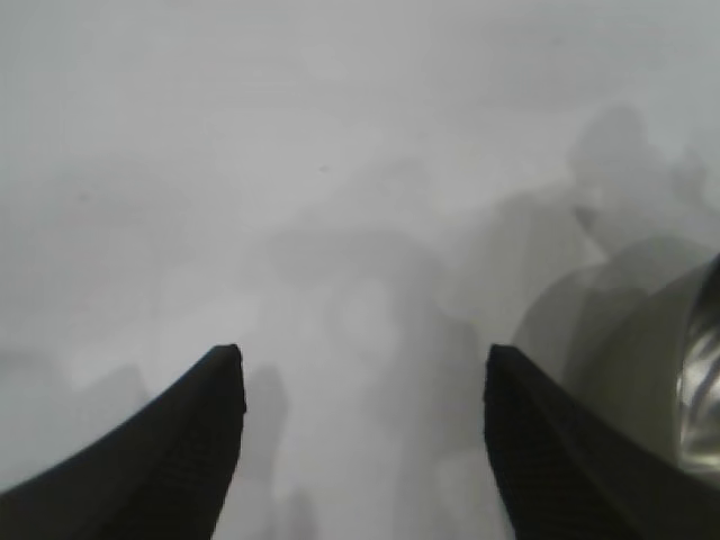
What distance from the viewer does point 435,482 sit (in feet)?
0.881

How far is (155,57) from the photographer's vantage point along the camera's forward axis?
27.4 cm

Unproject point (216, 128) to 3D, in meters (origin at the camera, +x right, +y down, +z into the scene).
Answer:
(-0.071, -0.060, 0.276)

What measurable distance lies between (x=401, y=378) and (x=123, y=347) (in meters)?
0.124

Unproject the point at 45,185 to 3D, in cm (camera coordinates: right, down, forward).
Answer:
(-12.8, -2.8, 23.3)

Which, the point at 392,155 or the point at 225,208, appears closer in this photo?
the point at 225,208

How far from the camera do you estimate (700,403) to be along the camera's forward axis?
292 millimetres

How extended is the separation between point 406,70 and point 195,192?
15.6 cm

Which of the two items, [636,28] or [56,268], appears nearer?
[56,268]

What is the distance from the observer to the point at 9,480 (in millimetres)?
197

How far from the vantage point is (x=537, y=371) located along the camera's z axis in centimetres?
10.7

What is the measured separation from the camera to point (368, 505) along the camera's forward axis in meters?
0.251

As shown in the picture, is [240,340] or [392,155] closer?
[240,340]

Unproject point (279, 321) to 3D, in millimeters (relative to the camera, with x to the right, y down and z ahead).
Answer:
(-39, 30, 259)

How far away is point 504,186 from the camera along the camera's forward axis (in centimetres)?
35.1

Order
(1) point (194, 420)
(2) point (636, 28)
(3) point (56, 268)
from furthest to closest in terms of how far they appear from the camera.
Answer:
1. (2) point (636, 28)
2. (3) point (56, 268)
3. (1) point (194, 420)

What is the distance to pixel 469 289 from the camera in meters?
0.314

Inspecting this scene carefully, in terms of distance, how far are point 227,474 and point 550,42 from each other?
0.399 meters

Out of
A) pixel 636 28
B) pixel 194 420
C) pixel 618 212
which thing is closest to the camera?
pixel 194 420

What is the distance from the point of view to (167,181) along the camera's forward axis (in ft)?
0.843

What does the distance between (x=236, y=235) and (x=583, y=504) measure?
0.211 metres

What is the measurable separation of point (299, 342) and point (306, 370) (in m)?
0.013

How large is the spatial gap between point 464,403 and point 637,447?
209 millimetres
